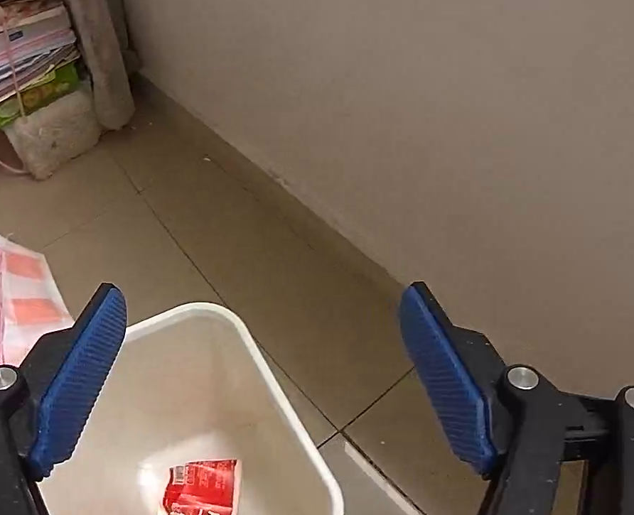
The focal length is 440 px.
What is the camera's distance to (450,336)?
0.092m

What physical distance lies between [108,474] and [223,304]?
0.317 meters

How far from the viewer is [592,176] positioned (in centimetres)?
29.4

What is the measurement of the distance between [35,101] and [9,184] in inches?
9.33

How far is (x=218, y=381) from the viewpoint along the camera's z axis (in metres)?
0.418

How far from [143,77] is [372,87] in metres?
0.734

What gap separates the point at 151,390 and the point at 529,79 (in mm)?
426

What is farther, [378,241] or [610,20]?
[378,241]

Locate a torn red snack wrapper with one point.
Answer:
[201, 510]

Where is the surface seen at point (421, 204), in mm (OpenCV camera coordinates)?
(114, -55, 468)

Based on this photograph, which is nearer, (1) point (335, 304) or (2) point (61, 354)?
(2) point (61, 354)

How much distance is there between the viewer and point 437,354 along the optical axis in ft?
0.302

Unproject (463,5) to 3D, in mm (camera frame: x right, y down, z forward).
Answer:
(123, -193, 292)

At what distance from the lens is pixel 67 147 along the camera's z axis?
841 mm

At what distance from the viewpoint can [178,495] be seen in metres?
0.432

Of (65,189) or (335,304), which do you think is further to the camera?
(65,189)

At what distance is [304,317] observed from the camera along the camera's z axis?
0.634 m

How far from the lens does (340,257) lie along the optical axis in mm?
654
